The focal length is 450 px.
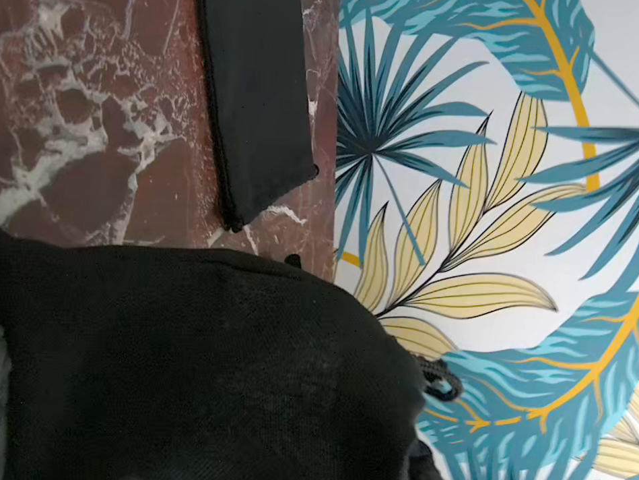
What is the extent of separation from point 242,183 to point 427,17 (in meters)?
0.476

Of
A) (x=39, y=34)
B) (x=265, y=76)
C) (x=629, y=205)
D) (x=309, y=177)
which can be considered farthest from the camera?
(x=629, y=205)

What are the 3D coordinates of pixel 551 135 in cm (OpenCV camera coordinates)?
(33.4, -14.4, 69.9)

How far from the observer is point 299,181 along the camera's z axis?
568mm

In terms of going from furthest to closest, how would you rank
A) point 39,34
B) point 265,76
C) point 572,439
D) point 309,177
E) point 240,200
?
1. point 572,439
2. point 309,177
3. point 265,76
4. point 240,200
5. point 39,34

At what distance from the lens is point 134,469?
13.2cm

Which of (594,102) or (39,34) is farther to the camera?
(594,102)

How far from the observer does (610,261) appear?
689 mm

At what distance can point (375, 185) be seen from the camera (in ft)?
2.602

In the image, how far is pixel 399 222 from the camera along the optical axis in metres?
0.785

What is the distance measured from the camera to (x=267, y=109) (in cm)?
48.5

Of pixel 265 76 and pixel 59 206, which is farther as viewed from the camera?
pixel 265 76

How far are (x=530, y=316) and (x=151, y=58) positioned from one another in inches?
25.44

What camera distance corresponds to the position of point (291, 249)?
0.598 meters

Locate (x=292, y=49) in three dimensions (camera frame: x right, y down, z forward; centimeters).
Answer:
(-3.4, -20.8, 52.6)

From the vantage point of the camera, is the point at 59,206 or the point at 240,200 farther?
the point at 240,200

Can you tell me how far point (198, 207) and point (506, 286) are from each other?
53.2cm

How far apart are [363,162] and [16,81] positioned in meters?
0.617

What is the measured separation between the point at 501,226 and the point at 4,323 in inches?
27.42

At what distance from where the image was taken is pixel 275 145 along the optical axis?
1.663 ft

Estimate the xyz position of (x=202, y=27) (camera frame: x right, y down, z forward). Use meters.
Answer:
(-0.101, -0.169, 0.375)

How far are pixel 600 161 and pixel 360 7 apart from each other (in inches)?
16.90

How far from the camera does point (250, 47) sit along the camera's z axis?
443 millimetres
